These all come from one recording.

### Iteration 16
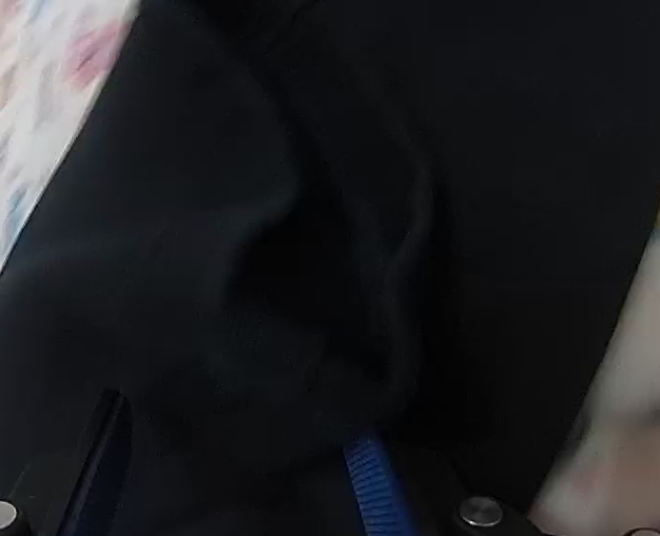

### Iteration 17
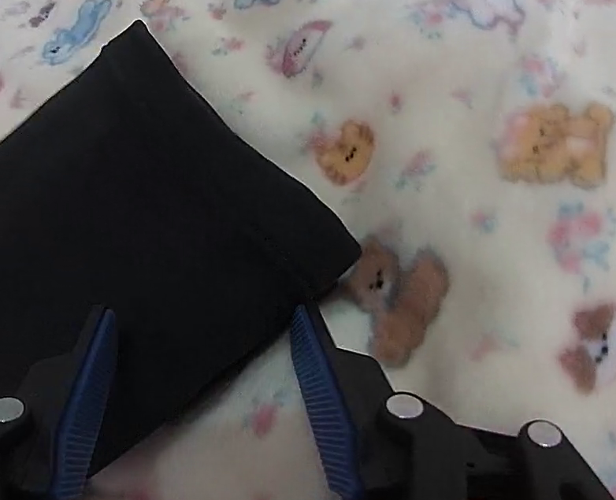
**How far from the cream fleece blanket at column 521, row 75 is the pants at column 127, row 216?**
The distance is about 13.3cm.

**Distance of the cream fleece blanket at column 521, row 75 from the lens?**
Roughly 13.0cm from the viewpoint.

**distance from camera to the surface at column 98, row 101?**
Depth: 17.2cm.

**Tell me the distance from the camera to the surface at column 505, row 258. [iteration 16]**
Its depth is about 9.0cm.

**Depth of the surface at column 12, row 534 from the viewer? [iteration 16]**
The camera is 6.2cm from the surface at column 12, row 534.

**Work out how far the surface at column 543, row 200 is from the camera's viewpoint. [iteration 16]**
I'd estimate 8.6cm.

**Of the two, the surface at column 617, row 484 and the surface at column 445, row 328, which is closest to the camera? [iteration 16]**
The surface at column 617, row 484 is nearer.

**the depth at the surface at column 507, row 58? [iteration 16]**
About 9.2cm from the camera.

